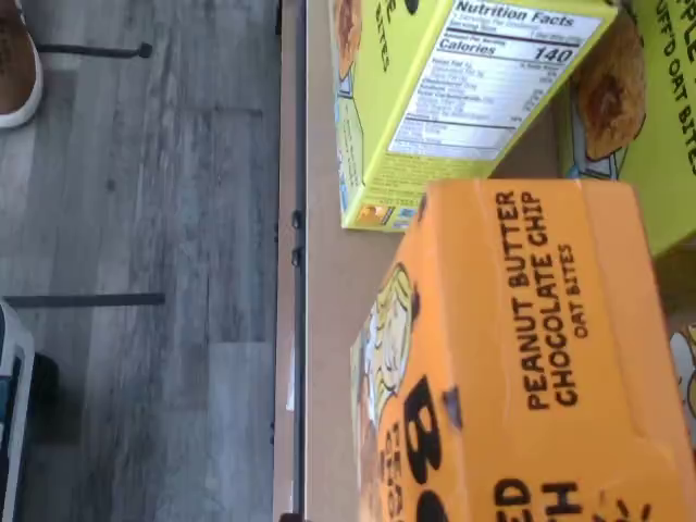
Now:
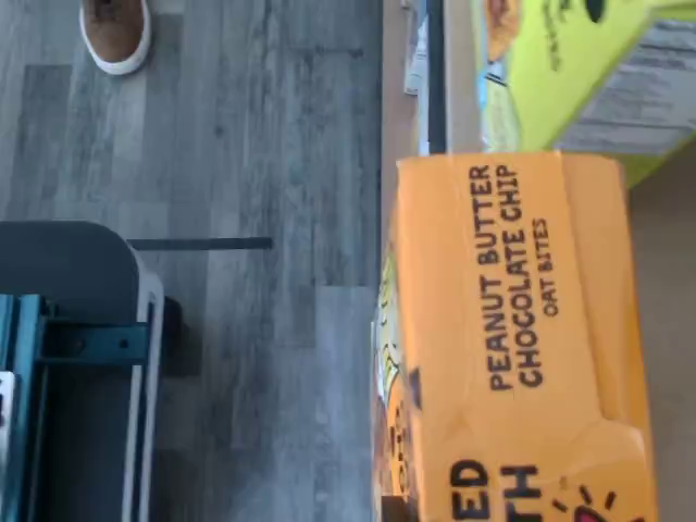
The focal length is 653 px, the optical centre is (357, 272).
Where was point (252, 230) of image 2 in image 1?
[143, 285]
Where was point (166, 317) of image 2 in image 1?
[38, 374]
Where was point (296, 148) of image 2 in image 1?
[192, 203]
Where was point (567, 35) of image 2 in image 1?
[391, 32]
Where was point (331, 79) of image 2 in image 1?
[229, 137]
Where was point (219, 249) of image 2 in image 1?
[105, 306]
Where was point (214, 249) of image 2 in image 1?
[100, 306]
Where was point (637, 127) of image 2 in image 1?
[464, 127]
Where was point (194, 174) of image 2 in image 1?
[81, 228]
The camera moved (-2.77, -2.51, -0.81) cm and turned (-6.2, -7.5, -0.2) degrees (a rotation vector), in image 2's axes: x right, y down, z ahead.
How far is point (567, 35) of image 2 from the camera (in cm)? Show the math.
Match in image 1: (391, 32)
Lens distortion: small
With the camera's turn undone = (391, 32) rotated by (6.2, 7.5, 0.2) degrees = (483, -56)
Disparity in y = -56 - 35 = -91 px
Pixels from centre = -56 - 272 = -328 px
Depth = (focal length * move down - pixels from centre * move ahead) / disparity = (653 * (-2.51) - (-328) * (-0.81)) / (-91) = (-1639.03 - 265.68) / (-91) = -1904.71 / (-91) = 20.9 cm
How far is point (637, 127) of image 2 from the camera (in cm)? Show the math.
Match in image 1: (464, 127)
Lens distortion: small
With the camera's turn undone = (464, 127) rotated by (6.2, 7.5, 0.2) degrees = (560, 45)
Disparity in y = 45 - 127 = -82 px
Pixels from centre = 45 - 272 = -227 px
Depth = (focal length * move down - pixels from centre * move ahead) / disparity = (653 * (-2.51) - (-227) * (-0.81)) / (-82) = (-1639.03 - 183.87) / (-82) = -1822.9 / (-82) = 22.2 cm
